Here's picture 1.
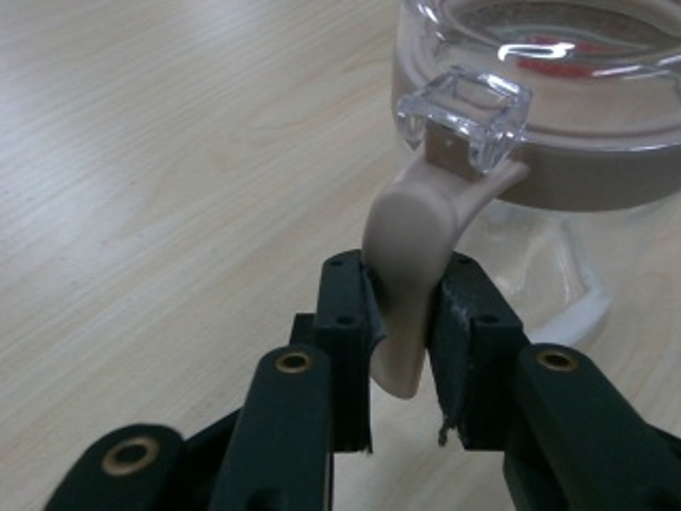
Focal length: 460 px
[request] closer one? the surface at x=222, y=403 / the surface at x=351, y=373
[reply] surface at x=351, y=373
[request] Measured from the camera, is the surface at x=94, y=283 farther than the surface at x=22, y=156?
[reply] nope
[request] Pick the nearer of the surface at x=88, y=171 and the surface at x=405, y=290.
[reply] surface at x=405, y=290
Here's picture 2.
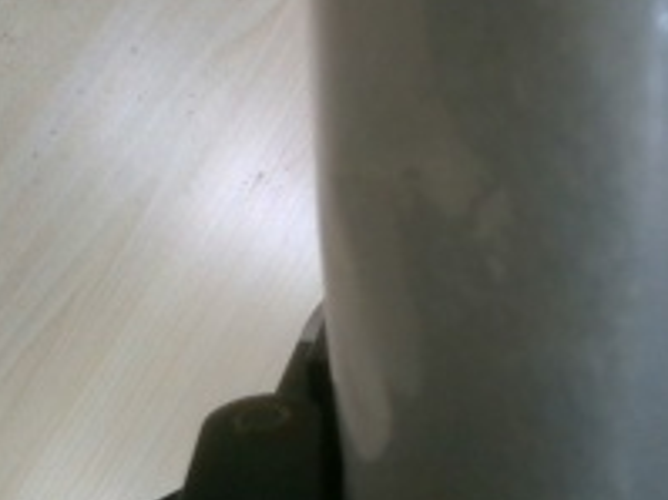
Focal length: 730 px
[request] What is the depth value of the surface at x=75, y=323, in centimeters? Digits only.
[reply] 29
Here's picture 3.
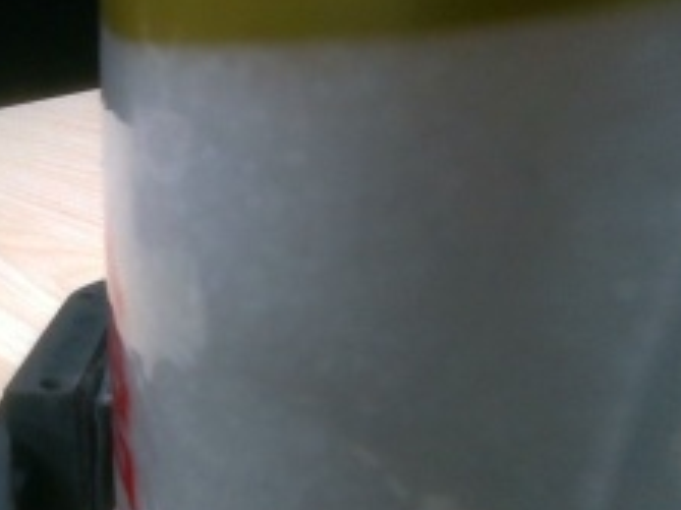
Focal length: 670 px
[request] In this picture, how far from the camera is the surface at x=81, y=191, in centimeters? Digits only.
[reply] 39
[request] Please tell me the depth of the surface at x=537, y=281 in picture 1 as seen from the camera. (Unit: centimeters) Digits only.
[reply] 17
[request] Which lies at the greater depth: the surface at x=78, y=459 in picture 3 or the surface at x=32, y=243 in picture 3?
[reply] surface at x=32, y=243 in picture 3
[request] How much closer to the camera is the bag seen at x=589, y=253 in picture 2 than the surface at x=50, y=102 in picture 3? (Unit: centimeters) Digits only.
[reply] 55
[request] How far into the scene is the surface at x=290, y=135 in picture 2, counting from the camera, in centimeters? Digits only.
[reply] 36
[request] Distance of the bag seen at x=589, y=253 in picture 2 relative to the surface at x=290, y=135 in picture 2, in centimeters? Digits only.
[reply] 31
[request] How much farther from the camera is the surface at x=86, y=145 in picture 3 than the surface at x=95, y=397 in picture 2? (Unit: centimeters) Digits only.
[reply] 15
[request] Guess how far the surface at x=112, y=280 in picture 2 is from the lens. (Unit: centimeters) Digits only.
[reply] 30
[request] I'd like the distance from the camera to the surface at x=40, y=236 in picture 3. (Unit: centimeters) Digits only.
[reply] 33
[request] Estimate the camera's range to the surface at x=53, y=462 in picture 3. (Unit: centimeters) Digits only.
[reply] 7
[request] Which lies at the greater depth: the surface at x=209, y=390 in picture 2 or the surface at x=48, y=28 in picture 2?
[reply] surface at x=209, y=390 in picture 2
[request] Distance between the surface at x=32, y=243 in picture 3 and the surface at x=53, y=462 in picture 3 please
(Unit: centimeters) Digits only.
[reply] 29
